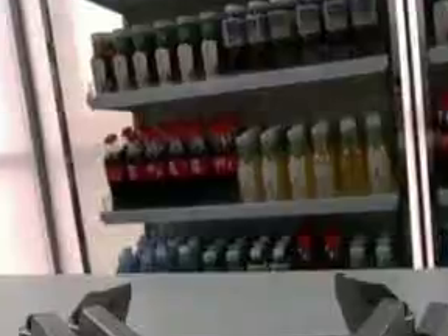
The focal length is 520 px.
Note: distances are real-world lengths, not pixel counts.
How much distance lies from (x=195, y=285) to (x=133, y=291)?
84mm

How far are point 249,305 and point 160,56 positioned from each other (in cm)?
108.1

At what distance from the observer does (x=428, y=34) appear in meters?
1.301

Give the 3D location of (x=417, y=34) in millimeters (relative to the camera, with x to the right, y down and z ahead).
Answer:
(439, -300, 1174)

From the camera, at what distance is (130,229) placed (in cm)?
224.9

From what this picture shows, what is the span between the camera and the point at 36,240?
247.1cm

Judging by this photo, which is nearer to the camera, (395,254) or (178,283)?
(178,283)

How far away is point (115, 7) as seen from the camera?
177.7cm

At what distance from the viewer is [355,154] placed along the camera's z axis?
137.6 cm

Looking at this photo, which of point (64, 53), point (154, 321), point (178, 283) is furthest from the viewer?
point (64, 53)

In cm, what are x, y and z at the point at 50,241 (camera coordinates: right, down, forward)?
(-80.9, 34.5, 238.7)

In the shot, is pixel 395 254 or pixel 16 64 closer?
pixel 395 254

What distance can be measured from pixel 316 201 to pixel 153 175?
0.496 metres

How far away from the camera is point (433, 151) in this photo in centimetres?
121.6

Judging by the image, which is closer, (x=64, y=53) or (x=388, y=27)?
(x=388, y=27)

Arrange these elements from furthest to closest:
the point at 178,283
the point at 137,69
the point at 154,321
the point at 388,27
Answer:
the point at 137,69 → the point at 388,27 → the point at 178,283 → the point at 154,321

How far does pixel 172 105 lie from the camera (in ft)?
5.978

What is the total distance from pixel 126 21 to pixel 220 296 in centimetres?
148.9

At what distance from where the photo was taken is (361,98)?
5.466ft

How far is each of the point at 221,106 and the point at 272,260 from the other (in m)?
0.592

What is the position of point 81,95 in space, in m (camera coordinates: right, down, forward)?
(-0.618, -0.312, 2.247)

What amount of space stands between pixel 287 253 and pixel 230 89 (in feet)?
1.601

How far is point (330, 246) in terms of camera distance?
141.5 centimetres
